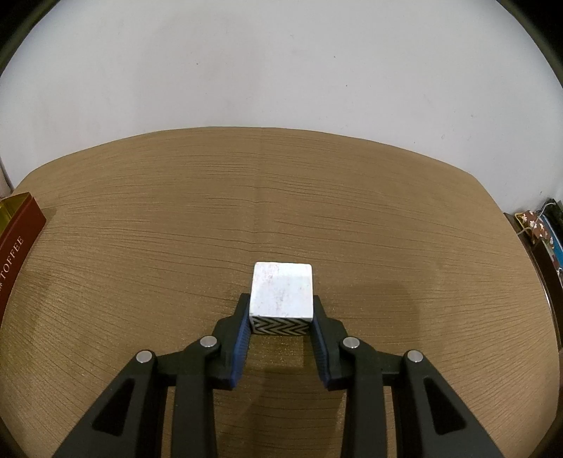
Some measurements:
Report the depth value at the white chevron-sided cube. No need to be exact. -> ~10 centimetres
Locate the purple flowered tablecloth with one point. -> no purple flowered tablecloth in view
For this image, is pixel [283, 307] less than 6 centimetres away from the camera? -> no
